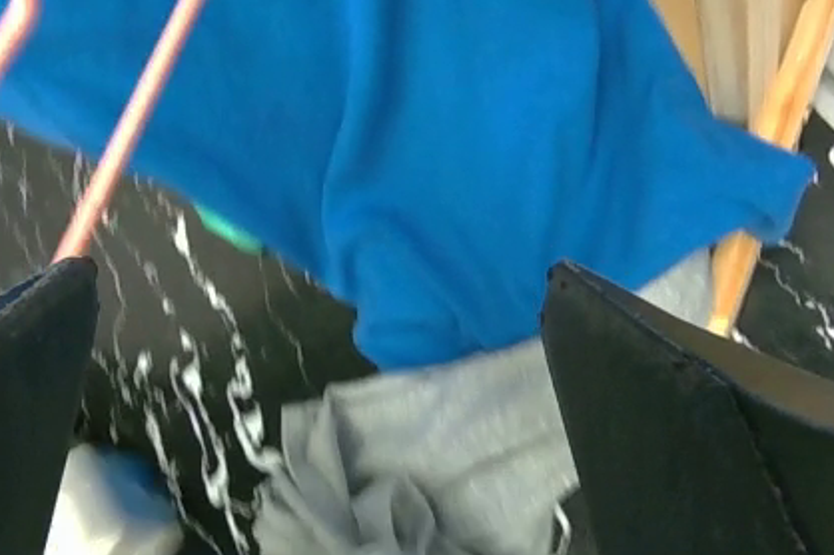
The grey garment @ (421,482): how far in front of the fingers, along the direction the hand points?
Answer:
Around 6.9 cm
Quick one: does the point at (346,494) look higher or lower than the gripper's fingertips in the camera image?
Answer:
Lower
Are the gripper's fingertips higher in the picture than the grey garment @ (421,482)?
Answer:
Yes
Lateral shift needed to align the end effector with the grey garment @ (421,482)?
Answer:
Right: 5.8 cm
